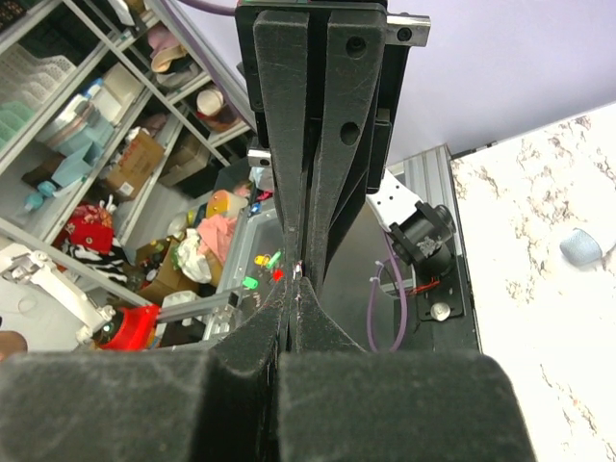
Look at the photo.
**From the camera, how far is the surface at (461, 282)? A rough figure will do.**
Close to 59 cm.

**What distance is the surface at (560, 198) from the camera at? A rough figure will do.**
Looks like 59 cm.

**Work out how far the surface at (219, 193) is from the camera's viewpoint. A rough figure will do.**
I'd say 242 cm.

